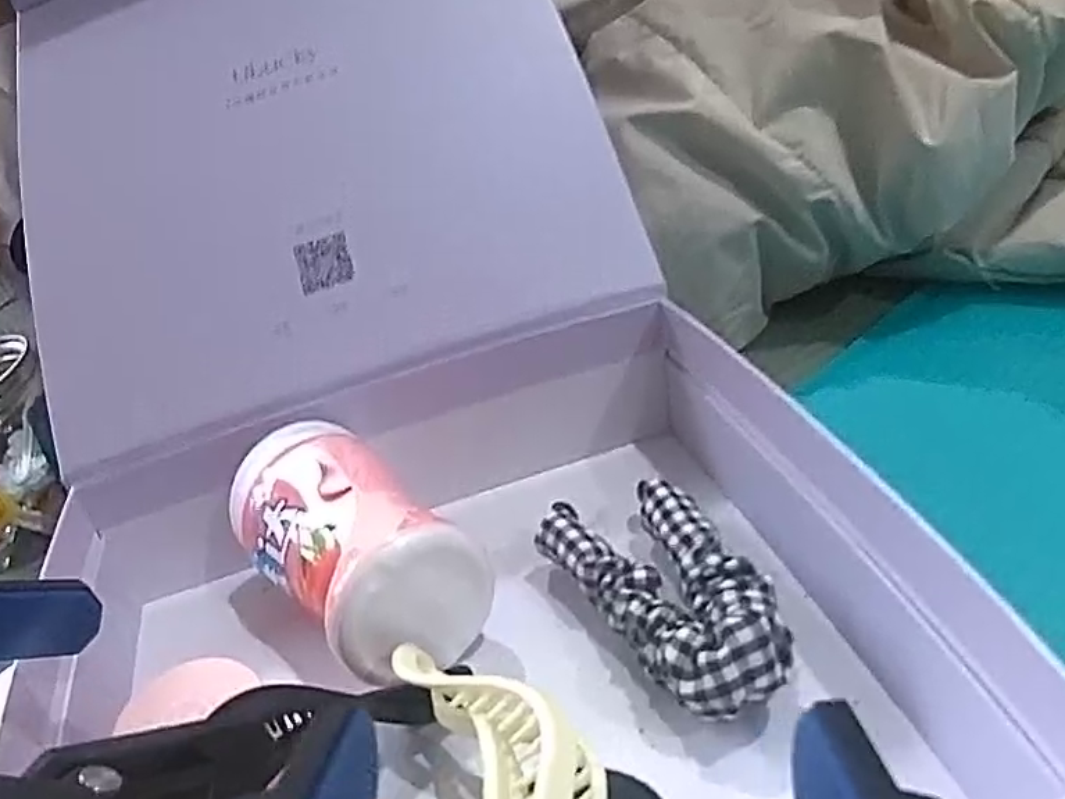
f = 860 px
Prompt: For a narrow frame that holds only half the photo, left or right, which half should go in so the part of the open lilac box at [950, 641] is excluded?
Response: Left

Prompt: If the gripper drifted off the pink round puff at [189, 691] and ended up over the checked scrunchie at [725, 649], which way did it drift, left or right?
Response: Right

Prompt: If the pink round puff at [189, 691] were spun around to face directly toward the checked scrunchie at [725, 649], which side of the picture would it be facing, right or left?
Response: Right

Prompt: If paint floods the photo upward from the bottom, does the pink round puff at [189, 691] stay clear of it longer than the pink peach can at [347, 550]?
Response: No

